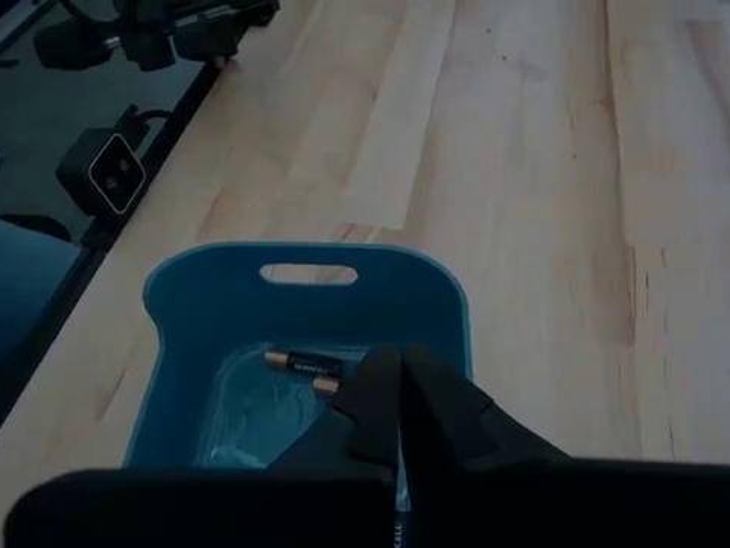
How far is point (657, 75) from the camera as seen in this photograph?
41.1 centimetres

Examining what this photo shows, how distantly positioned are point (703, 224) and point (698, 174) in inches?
1.80

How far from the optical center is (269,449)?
252 millimetres

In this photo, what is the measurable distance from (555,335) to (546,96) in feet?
0.705

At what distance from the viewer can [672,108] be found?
387mm

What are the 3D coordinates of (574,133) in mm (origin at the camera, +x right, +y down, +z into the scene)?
(155, -104, 377)

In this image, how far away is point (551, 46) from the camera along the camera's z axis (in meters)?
0.441

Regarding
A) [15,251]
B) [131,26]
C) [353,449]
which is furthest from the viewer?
[15,251]

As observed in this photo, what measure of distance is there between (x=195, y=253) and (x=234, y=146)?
188mm

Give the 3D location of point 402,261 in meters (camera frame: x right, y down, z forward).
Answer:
(0.016, -0.006, 0.223)

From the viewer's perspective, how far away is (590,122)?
38.2 cm

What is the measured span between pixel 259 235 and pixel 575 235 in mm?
206

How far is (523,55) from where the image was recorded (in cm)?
43.5

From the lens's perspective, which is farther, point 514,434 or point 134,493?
point 514,434

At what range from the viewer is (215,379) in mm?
267

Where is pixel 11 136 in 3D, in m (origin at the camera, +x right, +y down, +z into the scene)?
(-1.161, -0.452, 1.555)

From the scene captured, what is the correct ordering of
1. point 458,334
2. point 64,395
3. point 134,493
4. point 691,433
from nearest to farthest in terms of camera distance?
point 134,493 < point 458,334 < point 691,433 < point 64,395

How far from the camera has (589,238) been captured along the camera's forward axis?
321 millimetres

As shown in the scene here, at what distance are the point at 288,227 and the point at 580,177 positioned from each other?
0.672 feet

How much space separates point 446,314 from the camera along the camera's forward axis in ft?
0.723

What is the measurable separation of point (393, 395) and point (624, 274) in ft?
0.894

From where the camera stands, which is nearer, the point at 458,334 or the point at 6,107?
the point at 458,334

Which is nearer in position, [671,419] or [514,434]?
[514,434]
